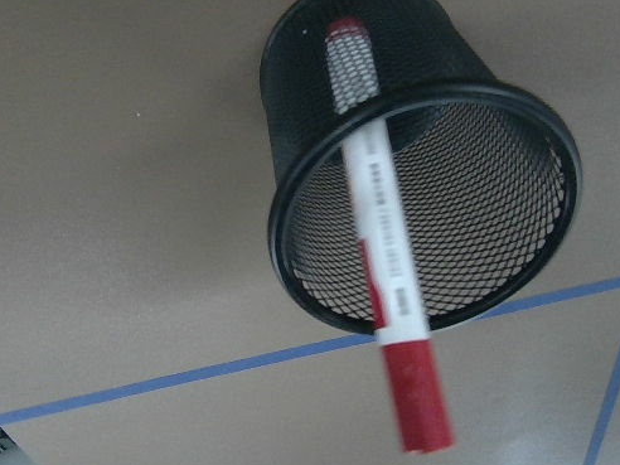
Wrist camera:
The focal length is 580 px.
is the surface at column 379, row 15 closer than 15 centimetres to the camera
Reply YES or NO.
NO
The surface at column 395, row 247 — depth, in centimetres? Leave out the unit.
16.4
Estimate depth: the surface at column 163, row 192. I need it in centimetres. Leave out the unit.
27.9
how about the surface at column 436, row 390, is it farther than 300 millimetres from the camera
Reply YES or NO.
NO
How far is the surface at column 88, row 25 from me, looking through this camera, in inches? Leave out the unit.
8.9
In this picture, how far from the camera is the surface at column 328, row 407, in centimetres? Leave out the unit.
40.8
